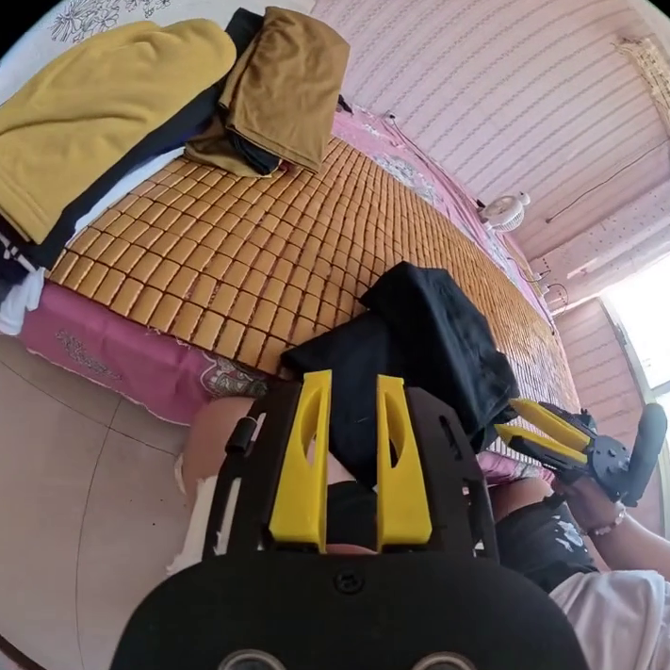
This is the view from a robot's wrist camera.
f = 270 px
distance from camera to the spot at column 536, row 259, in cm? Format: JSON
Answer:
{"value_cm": 196.5}
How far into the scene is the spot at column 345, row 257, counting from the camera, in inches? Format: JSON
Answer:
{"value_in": 16.2}
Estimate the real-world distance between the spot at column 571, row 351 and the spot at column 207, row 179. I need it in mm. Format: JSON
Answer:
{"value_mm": 2269}
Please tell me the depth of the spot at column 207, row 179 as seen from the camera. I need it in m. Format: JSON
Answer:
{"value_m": 0.345}
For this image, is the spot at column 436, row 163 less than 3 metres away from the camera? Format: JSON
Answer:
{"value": true}
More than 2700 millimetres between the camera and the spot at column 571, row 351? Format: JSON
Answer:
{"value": false}
